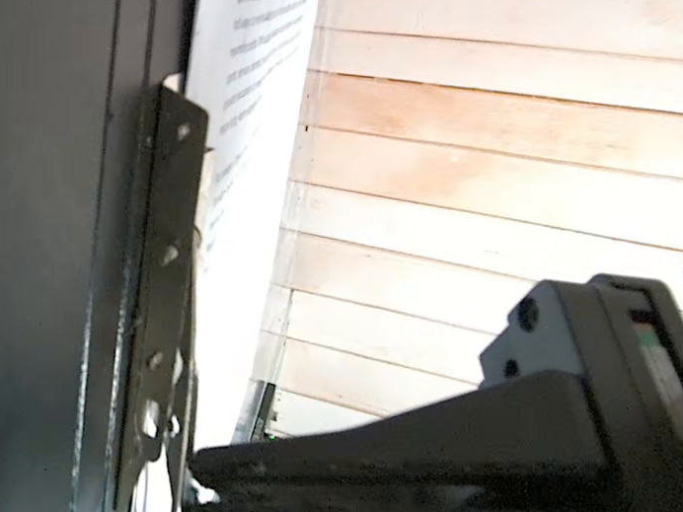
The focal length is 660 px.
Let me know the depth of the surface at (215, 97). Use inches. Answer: 6.7 inches
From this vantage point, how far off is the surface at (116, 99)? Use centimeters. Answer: 10.4 centimeters
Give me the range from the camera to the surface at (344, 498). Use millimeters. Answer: 167 millimeters
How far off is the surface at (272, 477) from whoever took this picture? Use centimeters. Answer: 15.6 centimeters
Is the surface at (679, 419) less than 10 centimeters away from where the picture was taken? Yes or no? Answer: no
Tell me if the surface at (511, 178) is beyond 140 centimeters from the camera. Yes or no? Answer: no
